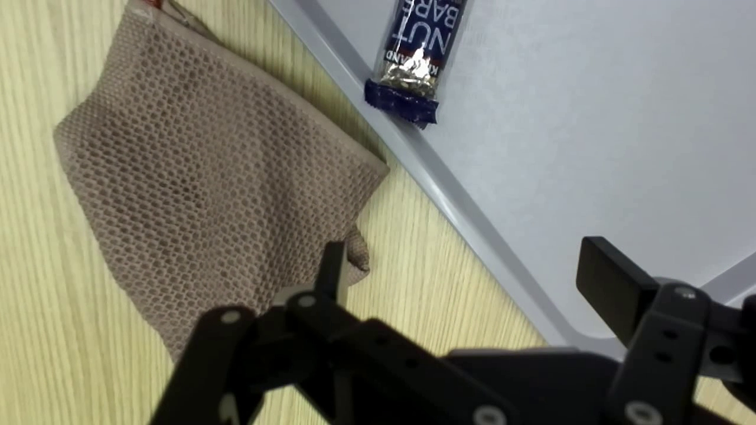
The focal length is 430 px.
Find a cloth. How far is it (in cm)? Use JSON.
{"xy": [221, 180], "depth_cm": 23.5}
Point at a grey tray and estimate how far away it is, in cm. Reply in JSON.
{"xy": [592, 140], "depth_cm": 27.5}
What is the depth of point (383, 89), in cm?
24.3
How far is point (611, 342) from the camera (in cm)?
32.2
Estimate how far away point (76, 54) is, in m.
0.25
